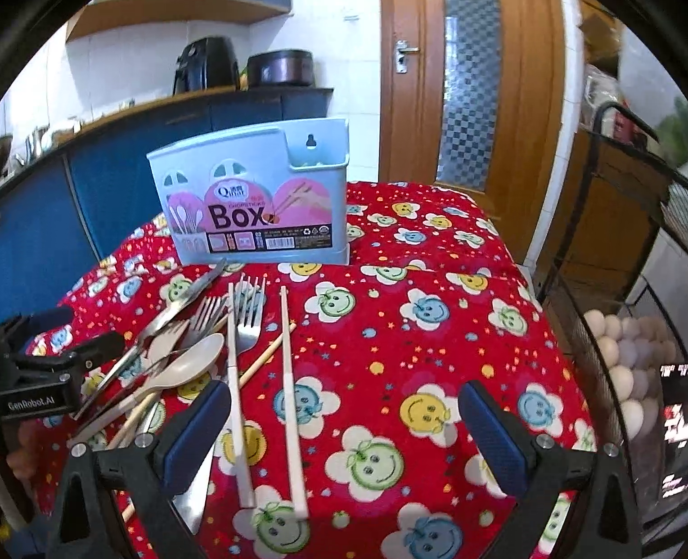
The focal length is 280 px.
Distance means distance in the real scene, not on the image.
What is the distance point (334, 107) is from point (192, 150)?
1.341 meters

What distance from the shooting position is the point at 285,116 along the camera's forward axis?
3.286 ft

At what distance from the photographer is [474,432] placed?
85 millimetres

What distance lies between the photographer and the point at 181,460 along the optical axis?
5.8 centimetres

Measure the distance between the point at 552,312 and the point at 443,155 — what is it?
3.509ft

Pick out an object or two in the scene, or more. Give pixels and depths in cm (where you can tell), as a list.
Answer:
- steel knife [181,302]: 21.5 cm
- beige spoon [195,359]: 15.7 cm
- light blue utensil box [256,207]: 22.4 cm
- red smiley-flower tablecloth [432,315]: 20.2 cm
- wooden door [468,80]

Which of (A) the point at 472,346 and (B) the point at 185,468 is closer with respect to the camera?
(B) the point at 185,468

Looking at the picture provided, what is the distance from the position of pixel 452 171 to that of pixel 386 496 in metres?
1.384

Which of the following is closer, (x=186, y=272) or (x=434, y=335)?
(x=434, y=335)

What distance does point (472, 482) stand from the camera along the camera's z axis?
0.338 feet

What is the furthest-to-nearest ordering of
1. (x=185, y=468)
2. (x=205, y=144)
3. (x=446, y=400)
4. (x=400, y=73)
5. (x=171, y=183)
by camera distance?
(x=400, y=73), (x=171, y=183), (x=205, y=144), (x=446, y=400), (x=185, y=468)

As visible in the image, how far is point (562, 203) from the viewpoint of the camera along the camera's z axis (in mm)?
874

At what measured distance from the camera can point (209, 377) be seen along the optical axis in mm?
163

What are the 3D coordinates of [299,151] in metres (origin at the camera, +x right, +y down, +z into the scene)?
(-0.044, -0.129, 0.253)

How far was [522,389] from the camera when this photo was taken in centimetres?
14.1

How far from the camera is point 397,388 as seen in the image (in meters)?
0.155

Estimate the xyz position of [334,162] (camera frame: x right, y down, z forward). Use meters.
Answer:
(-0.010, -0.116, 0.256)

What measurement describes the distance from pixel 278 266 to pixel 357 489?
0.194 metres
